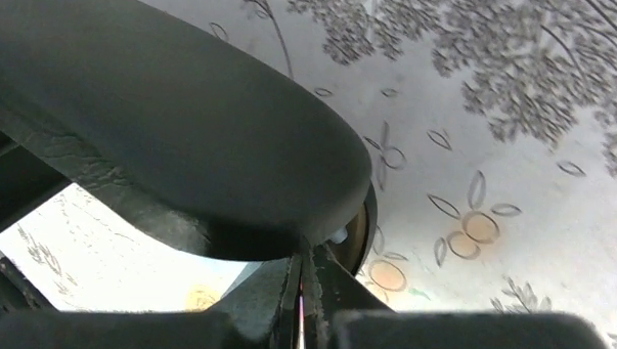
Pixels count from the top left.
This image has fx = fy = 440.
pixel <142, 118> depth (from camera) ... 8cm
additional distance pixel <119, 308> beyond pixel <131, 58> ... 16cm
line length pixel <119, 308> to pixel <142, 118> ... 21cm
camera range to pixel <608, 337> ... 12cm
